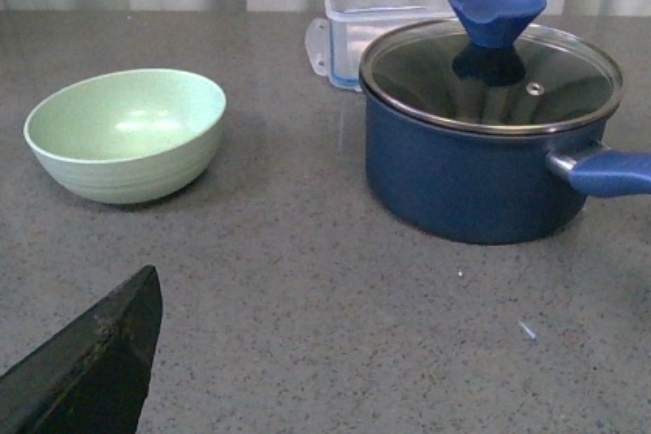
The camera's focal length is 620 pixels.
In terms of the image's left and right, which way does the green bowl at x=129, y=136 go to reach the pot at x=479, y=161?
right
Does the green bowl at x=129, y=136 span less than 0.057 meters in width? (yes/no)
no
